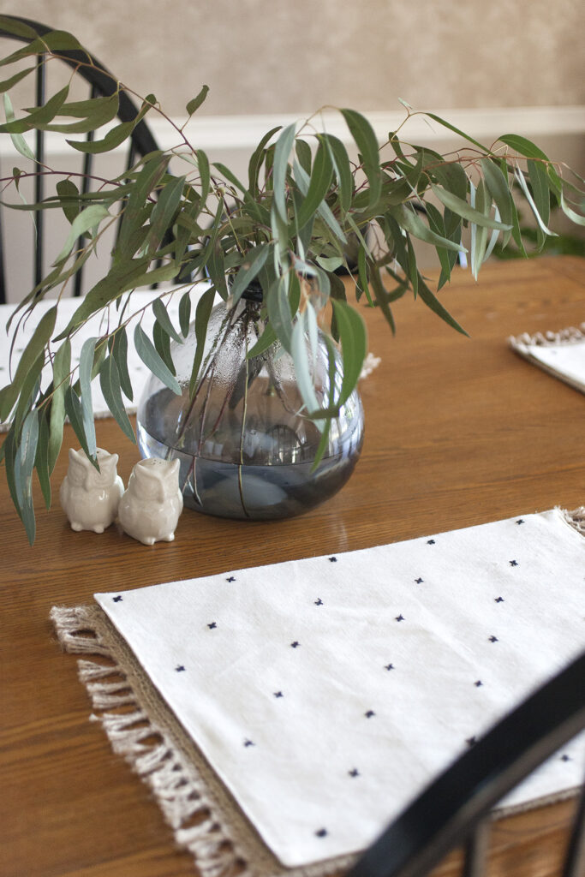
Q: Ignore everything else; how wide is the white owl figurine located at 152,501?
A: Approximately 5.1 cm.
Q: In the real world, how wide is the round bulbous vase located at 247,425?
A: Approximately 18.7 cm.
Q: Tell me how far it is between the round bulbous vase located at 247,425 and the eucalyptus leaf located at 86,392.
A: Approximately 17.2 cm.
